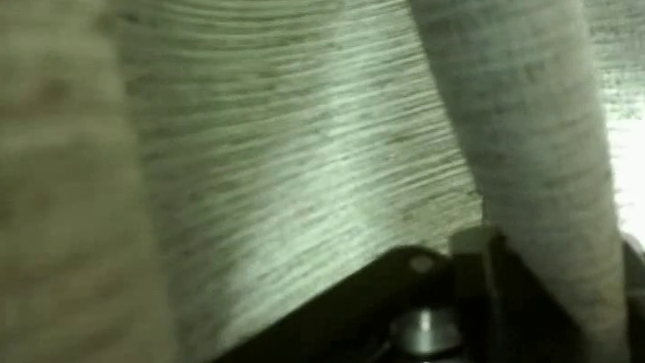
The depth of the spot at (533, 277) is 108 mm.
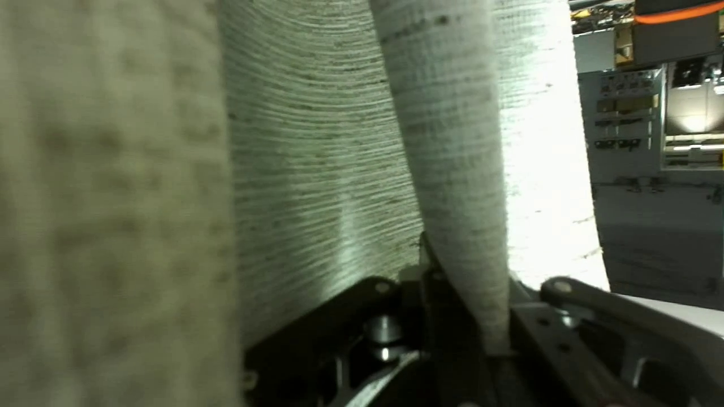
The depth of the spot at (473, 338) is 92 mm.
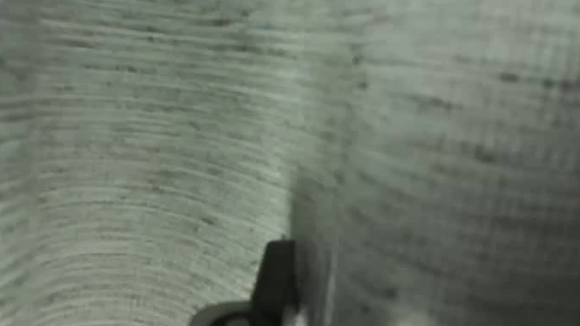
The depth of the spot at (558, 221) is 91 mm.
